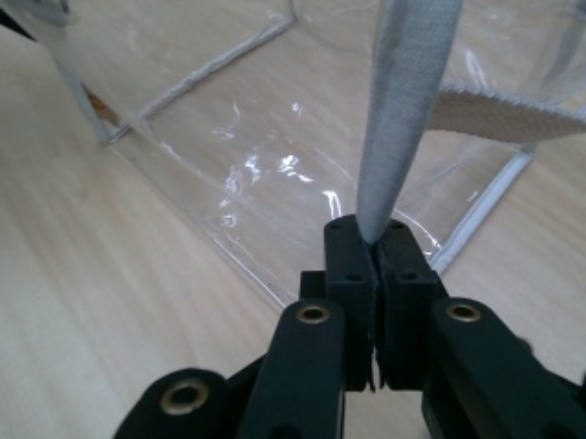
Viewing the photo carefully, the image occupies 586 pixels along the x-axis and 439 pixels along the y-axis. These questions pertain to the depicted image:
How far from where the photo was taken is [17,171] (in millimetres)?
299

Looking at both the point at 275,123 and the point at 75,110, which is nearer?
the point at 275,123

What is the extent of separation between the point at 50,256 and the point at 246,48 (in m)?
0.229

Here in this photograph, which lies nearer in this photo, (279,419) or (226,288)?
(279,419)

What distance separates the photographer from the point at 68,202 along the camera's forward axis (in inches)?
11.03

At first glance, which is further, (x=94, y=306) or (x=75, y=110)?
(x=75, y=110)

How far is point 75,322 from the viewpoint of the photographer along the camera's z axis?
23.4 cm

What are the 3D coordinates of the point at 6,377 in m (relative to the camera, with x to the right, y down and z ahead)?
(-0.149, 0.083, 0.222)

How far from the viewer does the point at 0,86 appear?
0.350 meters

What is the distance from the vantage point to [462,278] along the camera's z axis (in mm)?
229

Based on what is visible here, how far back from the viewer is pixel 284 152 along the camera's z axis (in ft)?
0.951

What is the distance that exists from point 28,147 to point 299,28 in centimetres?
24.3

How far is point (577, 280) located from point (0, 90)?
451 millimetres

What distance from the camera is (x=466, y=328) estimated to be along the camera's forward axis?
0.066 meters

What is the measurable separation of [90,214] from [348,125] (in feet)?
0.622

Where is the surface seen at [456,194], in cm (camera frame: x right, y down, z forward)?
(11.1, -1.7, 26.0)

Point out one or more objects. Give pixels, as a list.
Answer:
- woven strap [535, 110]

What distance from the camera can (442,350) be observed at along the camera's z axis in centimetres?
6.6
